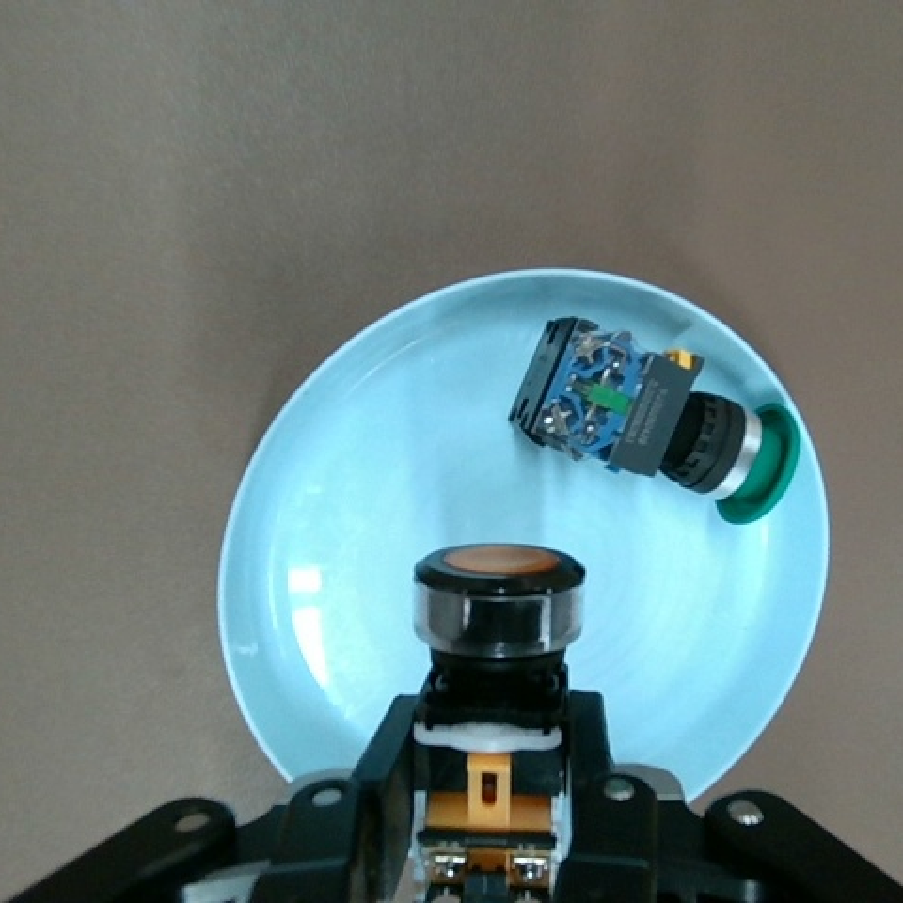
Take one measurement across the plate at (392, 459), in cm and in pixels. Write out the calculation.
Actual size ≈ 17.8 cm
Edges: (231, 514), (827, 542)
Size in pixels = √((827 − 231)² + (542 − 514)²) = 597 px
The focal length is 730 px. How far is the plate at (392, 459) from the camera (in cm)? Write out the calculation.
Depth = focal length × actual size ÷ size in pixels = 730 × 17.8 ÷ 597 = 21.8 cm
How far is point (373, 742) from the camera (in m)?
0.140
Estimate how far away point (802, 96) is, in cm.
22.2
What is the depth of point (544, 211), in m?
0.209
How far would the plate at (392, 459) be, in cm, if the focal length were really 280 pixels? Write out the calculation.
Depth = focal length × actual size ÷ size in pixels = 280 × 17.8 ÷ 597 = 8.3 cm
